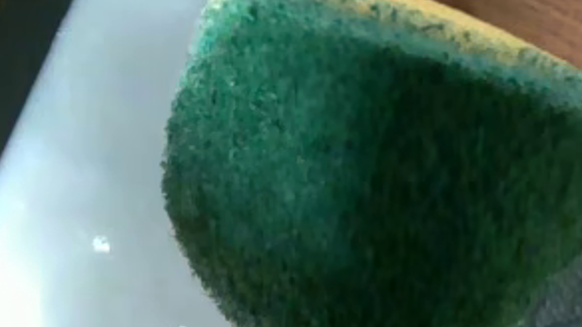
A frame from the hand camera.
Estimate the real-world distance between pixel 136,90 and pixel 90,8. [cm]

Somewhere around 4.0 centimetres.

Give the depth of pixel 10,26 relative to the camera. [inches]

I'd say 10.3 inches.

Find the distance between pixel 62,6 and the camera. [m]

Approximately 0.286 metres.

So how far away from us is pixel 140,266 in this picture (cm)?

Depth: 29.7 centimetres.

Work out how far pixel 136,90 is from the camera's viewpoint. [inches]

Pixel 136,90 sits about 11.4 inches away.

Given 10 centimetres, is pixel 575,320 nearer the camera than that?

no

